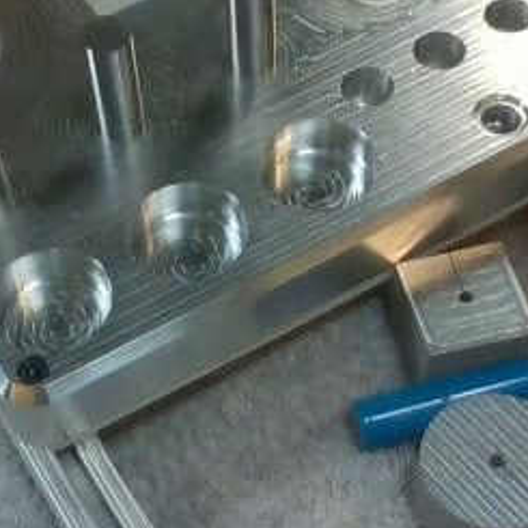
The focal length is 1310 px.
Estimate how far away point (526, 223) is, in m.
0.50
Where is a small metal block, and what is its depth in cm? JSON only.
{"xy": [462, 315], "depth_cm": 45.1}
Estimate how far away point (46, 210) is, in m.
0.45
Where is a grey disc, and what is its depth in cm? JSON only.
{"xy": [494, 466], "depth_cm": 42.2}
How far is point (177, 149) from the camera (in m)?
0.46
